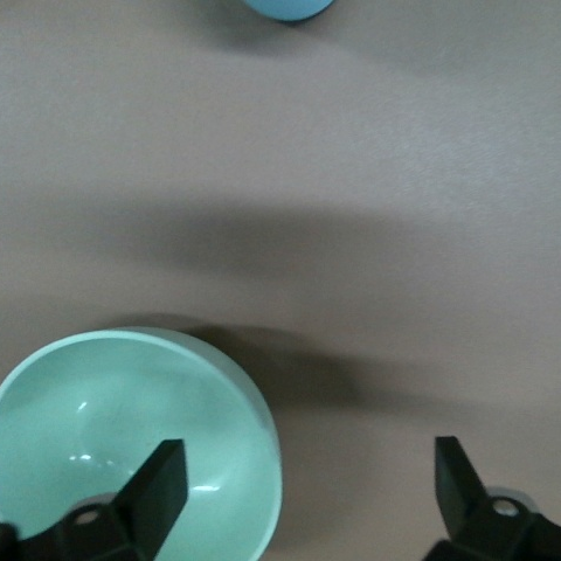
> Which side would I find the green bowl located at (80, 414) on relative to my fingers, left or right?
It's left for the green bowl located at (80, 414).
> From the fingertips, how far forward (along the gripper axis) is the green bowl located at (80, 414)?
Something like 7.2 centimeters.
